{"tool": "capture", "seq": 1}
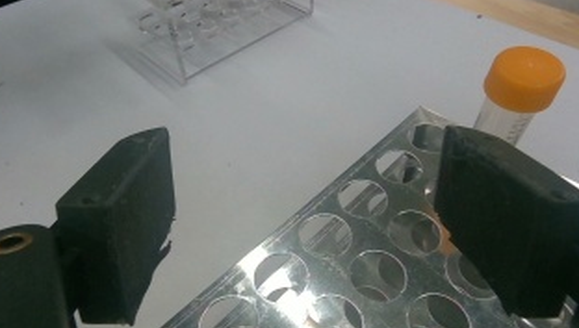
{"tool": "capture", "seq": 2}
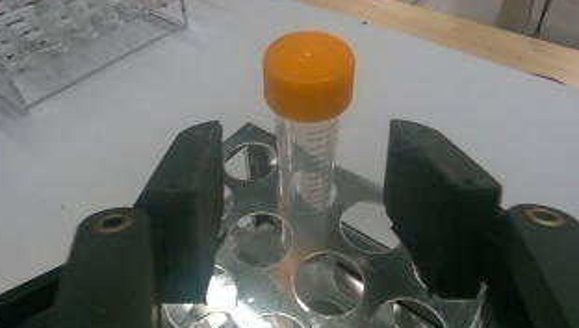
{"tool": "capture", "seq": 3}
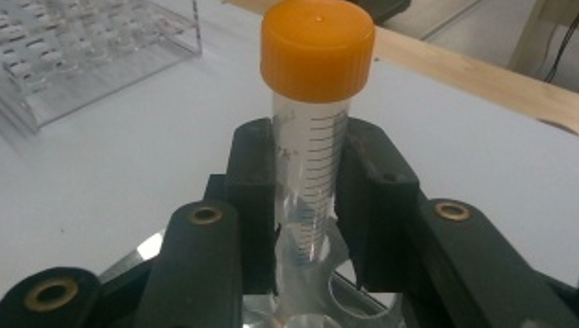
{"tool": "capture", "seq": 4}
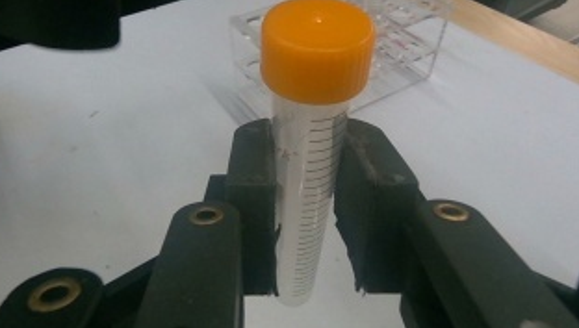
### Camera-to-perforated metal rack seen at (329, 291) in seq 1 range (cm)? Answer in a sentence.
Seen from the camera, the perforated metal rack seen at (329, 291) in seq 1 lies at a depth of 13.6 centimeters.

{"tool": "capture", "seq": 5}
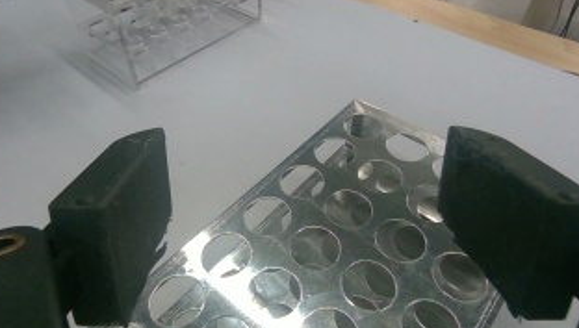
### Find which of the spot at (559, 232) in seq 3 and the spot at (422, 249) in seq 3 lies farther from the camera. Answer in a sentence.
When the spot at (559, 232) in seq 3 and the spot at (422, 249) in seq 3 are compared by camera distance, the farther is the spot at (559, 232) in seq 3.

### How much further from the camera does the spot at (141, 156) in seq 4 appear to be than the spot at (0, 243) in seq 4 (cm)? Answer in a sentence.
From the camera, the spot at (141, 156) in seq 4 is more distant than the spot at (0, 243) in seq 4 by 5.2 centimeters.

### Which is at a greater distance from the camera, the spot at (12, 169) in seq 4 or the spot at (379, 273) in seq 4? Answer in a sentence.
Looking at the spot at (12, 169) in seq 4 and the spot at (379, 273) in seq 4, the one further back is the spot at (12, 169) in seq 4.

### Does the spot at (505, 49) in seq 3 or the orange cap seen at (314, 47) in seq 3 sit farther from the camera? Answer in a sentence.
Comparing the orange cap seen at (314, 47) in seq 3 and the spot at (505, 49) in seq 3, the more distant object is the spot at (505, 49) in seq 3.

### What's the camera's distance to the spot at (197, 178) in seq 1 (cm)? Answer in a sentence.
Relative to the camera, the spot at (197, 178) in seq 1 sits at a depth of 26.6 centimeters.

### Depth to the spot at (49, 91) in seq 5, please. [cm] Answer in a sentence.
Measured from the camera, the spot at (49, 91) in seq 5 is 33.2 centimeters away.

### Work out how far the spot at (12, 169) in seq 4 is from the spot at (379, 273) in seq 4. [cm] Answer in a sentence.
The direct distance between the spot at (12, 169) in seq 4 and the spot at (379, 273) in seq 4 works out to 30.4 centimeters.

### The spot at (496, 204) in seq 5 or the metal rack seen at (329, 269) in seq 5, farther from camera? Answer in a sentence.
Between the spot at (496, 204) in seq 5 and the metal rack seen at (329, 269) in seq 5, the object deeper in the scene is the metal rack seen at (329, 269) in seq 5.

